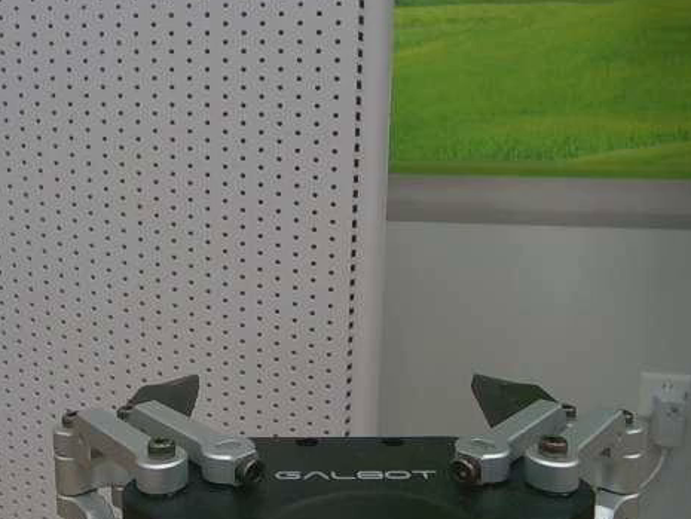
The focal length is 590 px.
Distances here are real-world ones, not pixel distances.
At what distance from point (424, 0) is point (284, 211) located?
0.634 meters

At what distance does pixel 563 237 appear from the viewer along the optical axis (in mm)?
1045

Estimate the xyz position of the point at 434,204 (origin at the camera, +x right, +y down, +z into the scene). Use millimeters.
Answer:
(157, -98, 1055)

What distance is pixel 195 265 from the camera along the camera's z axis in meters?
0.554

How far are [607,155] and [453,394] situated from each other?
50.2 centimetres

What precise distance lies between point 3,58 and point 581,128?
869 millimetres

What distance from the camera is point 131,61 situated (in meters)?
0.525

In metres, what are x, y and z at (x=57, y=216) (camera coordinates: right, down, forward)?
(-0.284, -0.042, 0.556)

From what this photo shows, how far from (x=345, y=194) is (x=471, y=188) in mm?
561

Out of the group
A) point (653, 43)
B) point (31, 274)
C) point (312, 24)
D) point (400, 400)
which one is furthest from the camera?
point (400, 400)

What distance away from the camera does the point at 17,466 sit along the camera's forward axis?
1.992 feet

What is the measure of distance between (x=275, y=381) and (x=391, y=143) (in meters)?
0.594

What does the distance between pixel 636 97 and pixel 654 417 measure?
0.550 m

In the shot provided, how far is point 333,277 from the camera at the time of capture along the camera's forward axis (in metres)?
0.548

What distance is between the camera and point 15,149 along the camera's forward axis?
54.7 cm

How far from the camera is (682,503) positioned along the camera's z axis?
1.109m

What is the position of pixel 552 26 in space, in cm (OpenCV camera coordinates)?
(34.2, -38.8, 98.6)

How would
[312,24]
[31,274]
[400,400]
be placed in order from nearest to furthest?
[312,24]
[31,274]
[400,400]

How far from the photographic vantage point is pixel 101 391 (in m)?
0.584

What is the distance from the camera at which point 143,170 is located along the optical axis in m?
0.542

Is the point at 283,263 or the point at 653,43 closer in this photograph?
the point at 283,263

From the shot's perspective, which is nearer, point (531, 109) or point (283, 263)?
point (283, 263)

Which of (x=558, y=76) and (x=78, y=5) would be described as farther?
(x=558, y=76)
